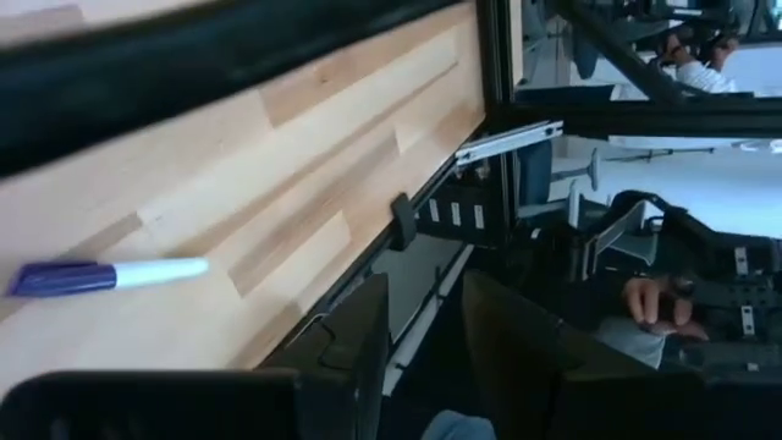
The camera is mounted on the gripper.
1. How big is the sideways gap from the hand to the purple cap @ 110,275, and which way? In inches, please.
Left: 5.8 in.
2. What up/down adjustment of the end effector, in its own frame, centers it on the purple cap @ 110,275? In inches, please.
Down: 1.3 in.
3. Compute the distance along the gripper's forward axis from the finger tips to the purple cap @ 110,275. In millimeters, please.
Around 71 mm.
